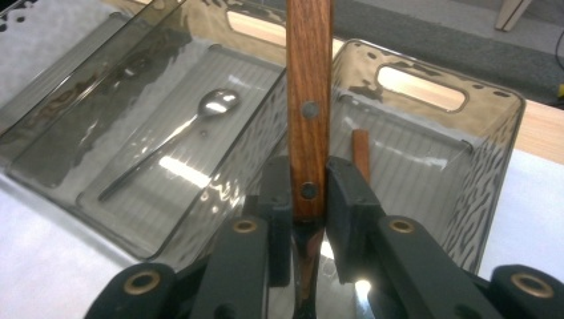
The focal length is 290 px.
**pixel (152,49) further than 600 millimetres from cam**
no

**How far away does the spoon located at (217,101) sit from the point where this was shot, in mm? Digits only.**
340

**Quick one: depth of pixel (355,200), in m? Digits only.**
0.074

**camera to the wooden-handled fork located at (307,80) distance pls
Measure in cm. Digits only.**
8.1

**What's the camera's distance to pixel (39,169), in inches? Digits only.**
9.6

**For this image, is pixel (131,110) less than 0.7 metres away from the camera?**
yes

